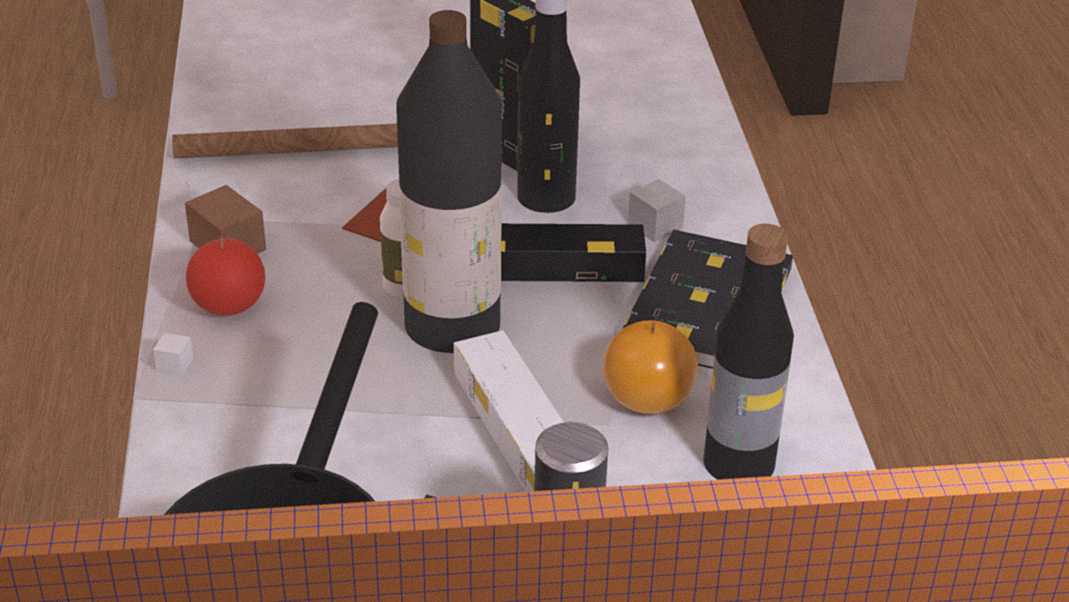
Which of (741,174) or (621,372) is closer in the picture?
(621,372)

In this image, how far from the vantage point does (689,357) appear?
1395 mm

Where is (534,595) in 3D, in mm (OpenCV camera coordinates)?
(0, 139, 781)

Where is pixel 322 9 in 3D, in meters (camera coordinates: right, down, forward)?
(-0.256, -0.352, 2.004)

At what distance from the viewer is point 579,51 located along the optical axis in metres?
1.93

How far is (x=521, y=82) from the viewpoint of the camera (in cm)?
159.7

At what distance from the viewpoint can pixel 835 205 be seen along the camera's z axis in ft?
9.82

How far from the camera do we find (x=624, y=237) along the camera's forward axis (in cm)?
157.2

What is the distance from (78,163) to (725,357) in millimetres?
2052

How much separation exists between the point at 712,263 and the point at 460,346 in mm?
282

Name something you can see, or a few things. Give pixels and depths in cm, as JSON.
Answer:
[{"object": "box", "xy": [573, 252], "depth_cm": 155.3}, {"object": "bottle", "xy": [450, 192], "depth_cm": 138.1}]

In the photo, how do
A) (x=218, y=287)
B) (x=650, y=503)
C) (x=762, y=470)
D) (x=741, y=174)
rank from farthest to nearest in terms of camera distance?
(x=741, y=174) > (x=218, y=287) > (x=762, y=470) > (x=650, y=503)

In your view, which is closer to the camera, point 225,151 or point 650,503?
point 650,503

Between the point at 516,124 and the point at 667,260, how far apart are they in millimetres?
233

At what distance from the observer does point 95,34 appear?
3.16 metres

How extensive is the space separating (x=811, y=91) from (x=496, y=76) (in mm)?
1638

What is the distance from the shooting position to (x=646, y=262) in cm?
160.3

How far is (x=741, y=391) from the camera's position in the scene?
4.257 feet
